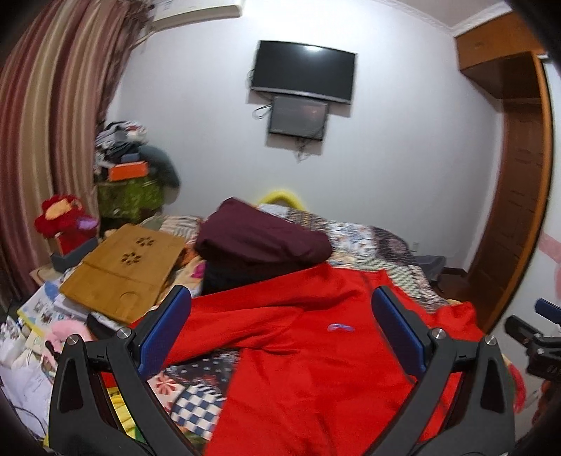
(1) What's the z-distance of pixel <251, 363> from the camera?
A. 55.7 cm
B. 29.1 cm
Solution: B
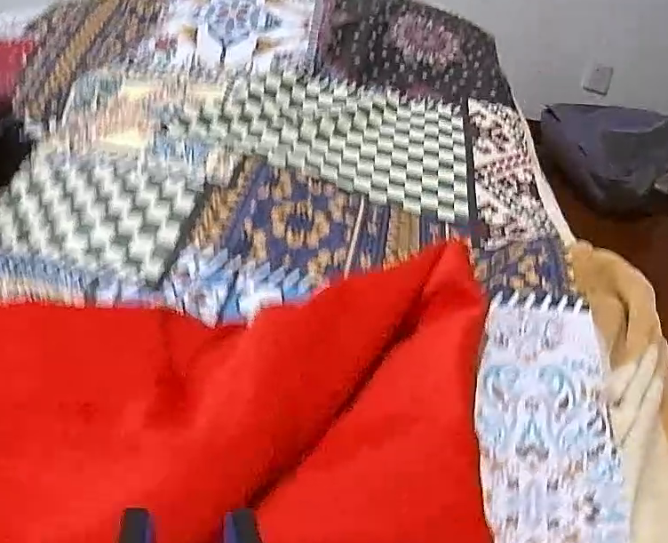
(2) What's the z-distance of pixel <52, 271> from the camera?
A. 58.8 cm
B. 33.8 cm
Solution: B
